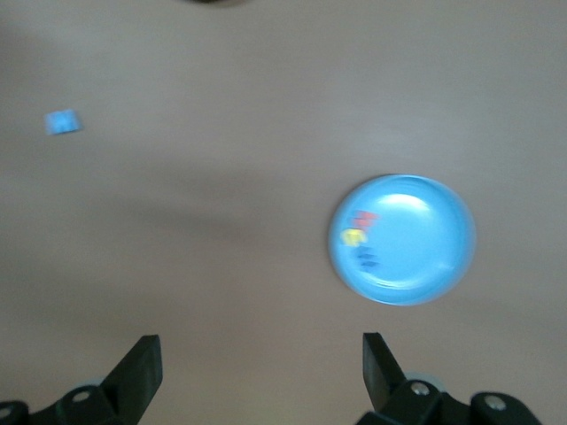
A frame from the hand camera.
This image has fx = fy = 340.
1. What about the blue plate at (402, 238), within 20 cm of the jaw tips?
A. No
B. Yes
A.
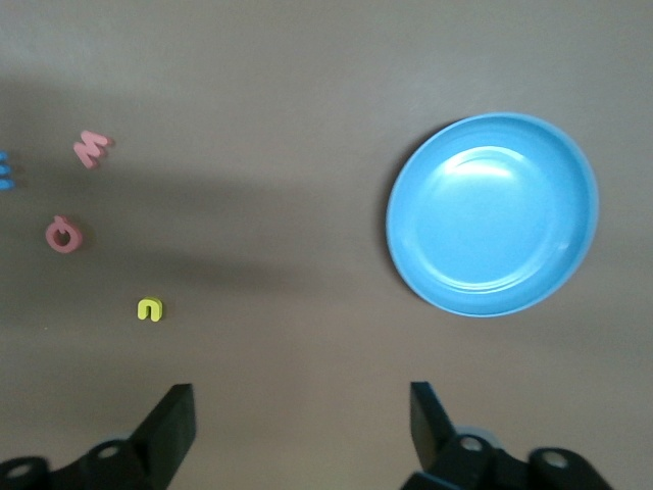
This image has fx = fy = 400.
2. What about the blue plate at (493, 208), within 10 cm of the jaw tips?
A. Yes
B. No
B.
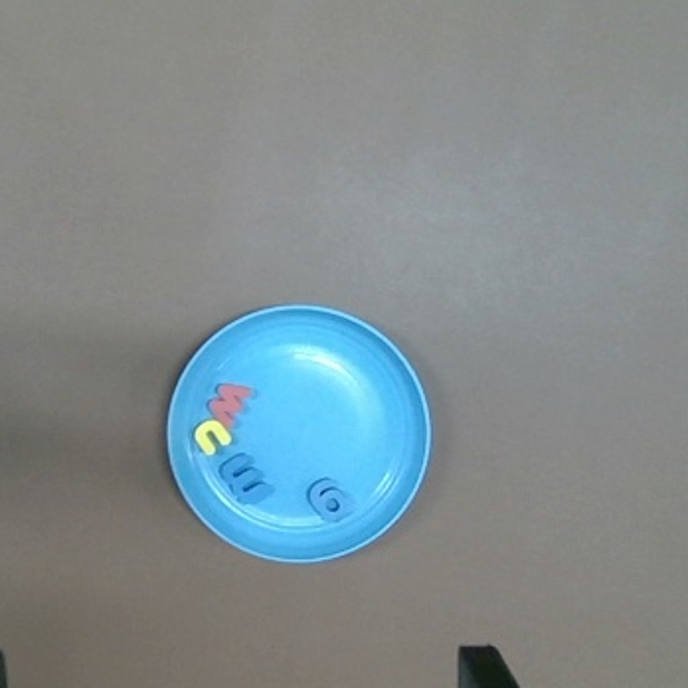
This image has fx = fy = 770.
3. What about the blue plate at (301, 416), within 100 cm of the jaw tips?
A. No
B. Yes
B.
